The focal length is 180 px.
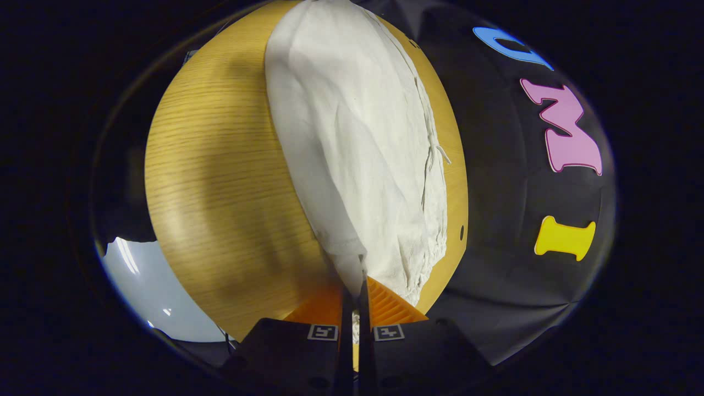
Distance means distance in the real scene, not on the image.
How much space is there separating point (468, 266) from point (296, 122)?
894mm

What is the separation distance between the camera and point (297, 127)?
11.3 cm

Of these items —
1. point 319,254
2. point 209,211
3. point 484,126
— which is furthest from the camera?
point 484,126

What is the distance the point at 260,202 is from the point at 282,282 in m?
0.071

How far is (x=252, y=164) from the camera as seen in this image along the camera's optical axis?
99 millimetres

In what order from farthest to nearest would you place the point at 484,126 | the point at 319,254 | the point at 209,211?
1. the point at 484,126
2. the point at 319,254
3. the point at 209,211

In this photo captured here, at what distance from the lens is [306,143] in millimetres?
118

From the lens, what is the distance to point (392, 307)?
3.66 inches

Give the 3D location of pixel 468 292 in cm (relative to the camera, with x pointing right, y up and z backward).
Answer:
(55.5, -48.8, -60.1)

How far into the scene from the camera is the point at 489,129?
478 millimetres

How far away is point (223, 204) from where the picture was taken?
3.43 inches

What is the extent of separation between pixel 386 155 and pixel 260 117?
13.8 centimetres

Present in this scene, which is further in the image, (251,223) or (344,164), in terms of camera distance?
(344,164)

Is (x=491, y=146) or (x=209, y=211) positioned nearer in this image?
(x=209, y=211)

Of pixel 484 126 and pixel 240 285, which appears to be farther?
pixel 484 126

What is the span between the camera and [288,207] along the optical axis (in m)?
0.119

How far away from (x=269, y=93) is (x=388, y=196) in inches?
6.09

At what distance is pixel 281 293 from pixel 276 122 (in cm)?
14.5

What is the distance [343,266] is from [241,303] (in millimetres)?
91

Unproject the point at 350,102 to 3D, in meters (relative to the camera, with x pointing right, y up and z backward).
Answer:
(-0.002, 0.111, -0.146)

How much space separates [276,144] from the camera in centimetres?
11.1

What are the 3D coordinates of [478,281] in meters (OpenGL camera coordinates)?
(0.580, -0.416, -0.581)

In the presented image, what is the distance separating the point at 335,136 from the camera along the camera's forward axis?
0.439 ft
